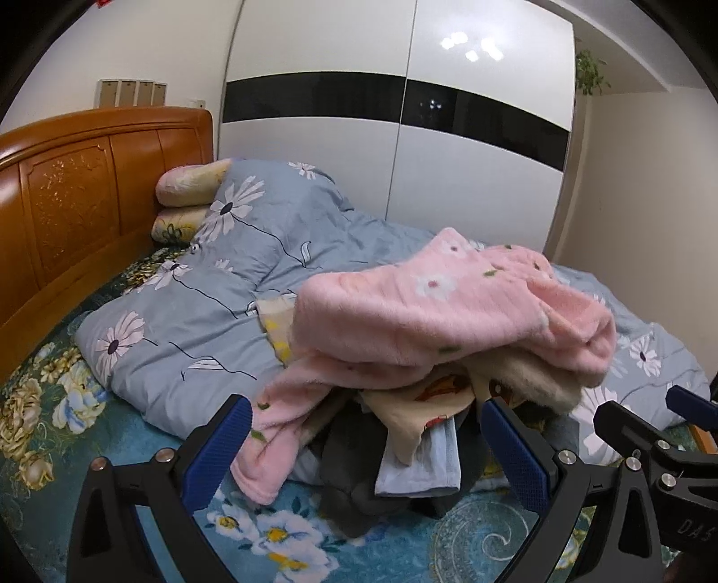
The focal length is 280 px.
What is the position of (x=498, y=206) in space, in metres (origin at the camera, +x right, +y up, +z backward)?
(0.747, 0.588, -1.321)

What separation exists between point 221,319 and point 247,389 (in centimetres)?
15.4

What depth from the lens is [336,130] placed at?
1172 mm

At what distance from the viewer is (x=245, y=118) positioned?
1.121 meters

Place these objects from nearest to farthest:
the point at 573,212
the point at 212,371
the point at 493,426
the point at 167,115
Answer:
the point at 493,426 → the point at 212,371 → the point at 167,115 → the point at 573,212

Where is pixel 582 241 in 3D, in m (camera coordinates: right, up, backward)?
(2.179, 0.711, -2.042)

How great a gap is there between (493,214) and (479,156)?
1.107 ft

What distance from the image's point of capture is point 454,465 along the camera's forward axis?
203mm

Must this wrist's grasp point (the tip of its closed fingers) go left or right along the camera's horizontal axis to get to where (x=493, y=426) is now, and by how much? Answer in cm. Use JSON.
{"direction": "right", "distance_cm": 5.4}

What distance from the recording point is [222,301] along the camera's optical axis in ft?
1.431

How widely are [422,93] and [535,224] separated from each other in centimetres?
97.7

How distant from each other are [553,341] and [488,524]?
0.262 metres

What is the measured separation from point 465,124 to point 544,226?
763mm

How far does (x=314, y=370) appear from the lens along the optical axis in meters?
0.251

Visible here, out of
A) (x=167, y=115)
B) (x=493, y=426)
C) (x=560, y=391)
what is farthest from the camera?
(x=167, y=115)

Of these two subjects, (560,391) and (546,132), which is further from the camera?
(546,132)

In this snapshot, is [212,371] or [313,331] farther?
[212,371]

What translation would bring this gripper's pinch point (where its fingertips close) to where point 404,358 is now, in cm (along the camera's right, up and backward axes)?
(3.1, 0.0, -7.7)

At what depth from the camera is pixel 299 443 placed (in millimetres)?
275

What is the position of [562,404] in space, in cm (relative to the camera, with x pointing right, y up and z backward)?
(19.7, -9.1, -21.1)

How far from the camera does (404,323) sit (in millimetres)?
196

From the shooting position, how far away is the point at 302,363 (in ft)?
0.848

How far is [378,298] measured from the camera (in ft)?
0.671

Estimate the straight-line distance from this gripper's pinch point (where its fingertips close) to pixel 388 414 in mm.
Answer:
114

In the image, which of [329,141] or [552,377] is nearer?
[552,377]

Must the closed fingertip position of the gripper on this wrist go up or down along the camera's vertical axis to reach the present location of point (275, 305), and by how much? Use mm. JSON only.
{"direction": "up", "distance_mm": 46}

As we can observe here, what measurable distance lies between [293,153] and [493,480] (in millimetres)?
1543
